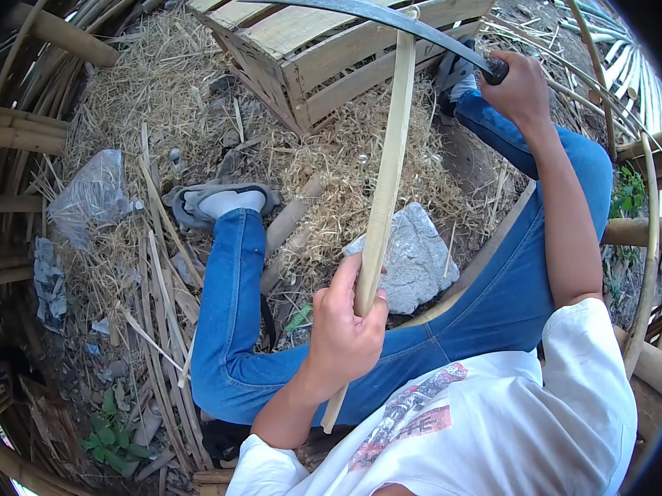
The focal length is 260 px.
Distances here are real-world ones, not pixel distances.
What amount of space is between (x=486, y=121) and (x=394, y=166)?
1.472 ft

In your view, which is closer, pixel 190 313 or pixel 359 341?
pixel 359 341

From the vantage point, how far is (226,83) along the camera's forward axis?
1.973ft

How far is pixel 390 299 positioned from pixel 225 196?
1.416 ft

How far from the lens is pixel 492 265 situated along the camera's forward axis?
359 millimetres

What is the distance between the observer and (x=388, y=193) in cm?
21.5

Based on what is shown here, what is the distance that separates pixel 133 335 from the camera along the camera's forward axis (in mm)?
628

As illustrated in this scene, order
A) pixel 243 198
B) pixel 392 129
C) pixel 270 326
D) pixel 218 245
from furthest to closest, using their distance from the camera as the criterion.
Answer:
1. pixel 270 326
2. pixel 243 198
3. pixel 218 245
4. pixel 392 129

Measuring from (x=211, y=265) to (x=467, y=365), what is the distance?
0.490 meters

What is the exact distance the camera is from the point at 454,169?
594 mm

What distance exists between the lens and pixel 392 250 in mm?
510

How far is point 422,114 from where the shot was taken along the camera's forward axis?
0.500 m

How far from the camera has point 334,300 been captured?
0.217 m

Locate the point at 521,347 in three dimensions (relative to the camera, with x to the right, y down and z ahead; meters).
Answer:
(0.308, 0.152, 0.297)

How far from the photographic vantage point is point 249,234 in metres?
0.513

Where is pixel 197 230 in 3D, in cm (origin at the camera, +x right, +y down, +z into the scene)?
(-38.6, -5.3, 66.8)

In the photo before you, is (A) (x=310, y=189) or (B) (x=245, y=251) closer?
(B) (x=245, y=251)

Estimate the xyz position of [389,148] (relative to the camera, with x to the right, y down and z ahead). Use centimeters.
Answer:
(5.3, -9.0, 21.2)

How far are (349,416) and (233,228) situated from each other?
43.5cm

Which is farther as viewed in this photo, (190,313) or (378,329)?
(190,313)

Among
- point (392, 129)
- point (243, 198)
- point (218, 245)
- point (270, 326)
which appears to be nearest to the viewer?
point (392, 129)

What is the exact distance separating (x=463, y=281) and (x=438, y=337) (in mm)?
273

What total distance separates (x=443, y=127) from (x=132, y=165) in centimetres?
95.1
